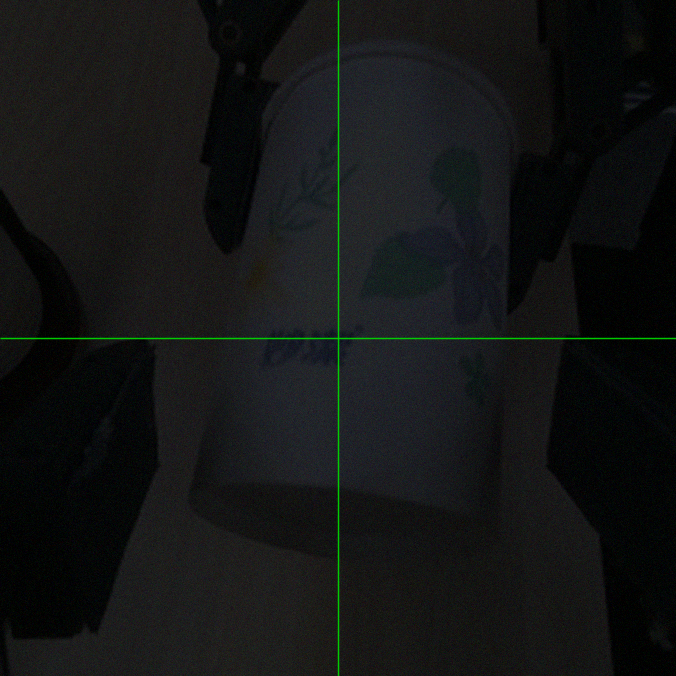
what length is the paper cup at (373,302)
It's about 96 millimeters long.
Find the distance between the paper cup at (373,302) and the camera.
It's roughly 96 millimeters from the lens.
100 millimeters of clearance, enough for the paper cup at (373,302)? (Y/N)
Y
